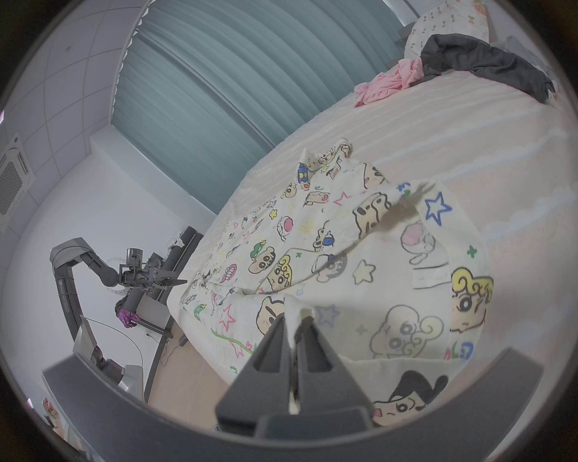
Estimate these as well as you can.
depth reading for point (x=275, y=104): 118.6 centimeters
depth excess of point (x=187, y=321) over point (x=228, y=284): 4.9 centimeters
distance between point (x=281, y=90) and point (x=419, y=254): 160.0 centimeters
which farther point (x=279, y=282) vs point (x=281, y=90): point (x=281, y=90)
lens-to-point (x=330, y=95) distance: 104.1 centimeters
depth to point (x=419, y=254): 9.6 centimeters
